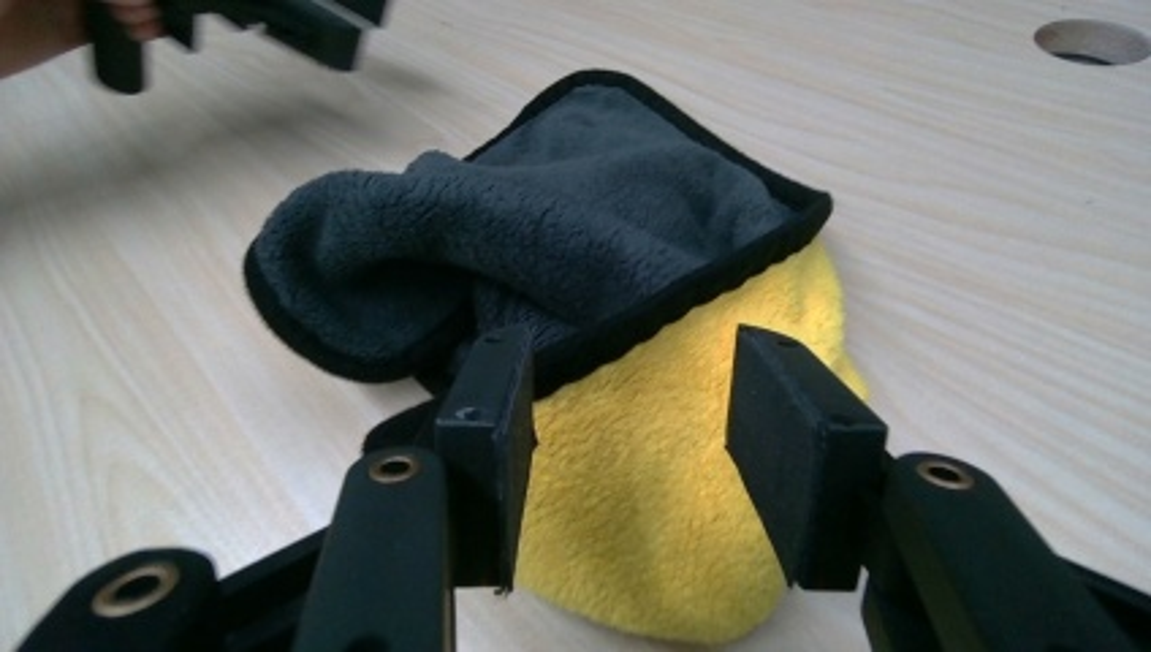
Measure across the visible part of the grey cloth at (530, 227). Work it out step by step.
Real size ≈ 16.4 cm
Opposite edges: (271, 323), (729, 154)
Size in pixels = √((729 − 271)² + (323 − 154)²) = 488 px
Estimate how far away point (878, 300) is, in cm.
21.0
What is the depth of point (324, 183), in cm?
17.3
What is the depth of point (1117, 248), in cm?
21.3
